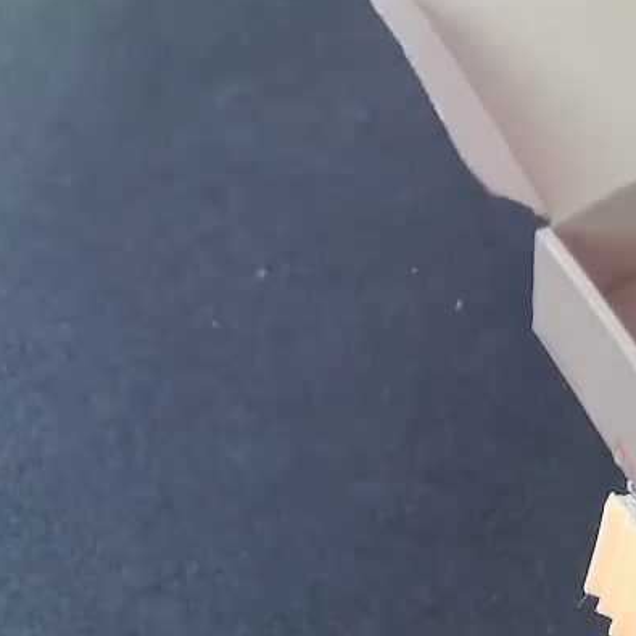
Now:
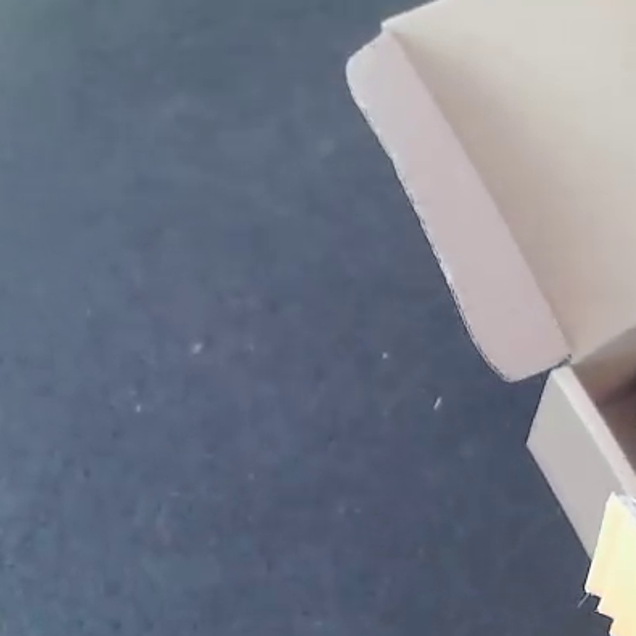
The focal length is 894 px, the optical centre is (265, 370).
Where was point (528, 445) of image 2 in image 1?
[534, 326]
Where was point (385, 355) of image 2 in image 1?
[416, 269]
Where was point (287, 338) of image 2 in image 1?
[336, 263]
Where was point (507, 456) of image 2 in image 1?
[521, 345]
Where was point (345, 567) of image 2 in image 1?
[391, 439]
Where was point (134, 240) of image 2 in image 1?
[205, 195]
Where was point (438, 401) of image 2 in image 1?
[459, 303]
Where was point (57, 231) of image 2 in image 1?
[139, 192]
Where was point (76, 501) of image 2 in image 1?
[162, 402]
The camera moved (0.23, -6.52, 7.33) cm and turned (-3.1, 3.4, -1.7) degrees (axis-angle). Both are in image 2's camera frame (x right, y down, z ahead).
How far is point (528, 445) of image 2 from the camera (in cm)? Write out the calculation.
Match in image 1: (534, 326)
Lens distortion: too large to triangulate
Depth by eye ~ 33.4 cm
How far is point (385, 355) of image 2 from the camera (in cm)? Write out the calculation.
Match in image 1: (416, 269)
Lens distortion: small
With the camera's turn undone = (416, 269) rotated by (3.1, -3.4, 1.7) degrees = (366, 224)
Shift in y = 224 - 355 = -131 px
Pixels from centre = 224 - 370 = -146 px
Depth = (focal length * move down - pixels from centre * move ahead) / shift = (894 * (-6.52) - (-146) * 7.33) / (-131) = (-5828.88 - (-1070.18)) / (-131) = -4758.7 / (-131) = 36.3 cm
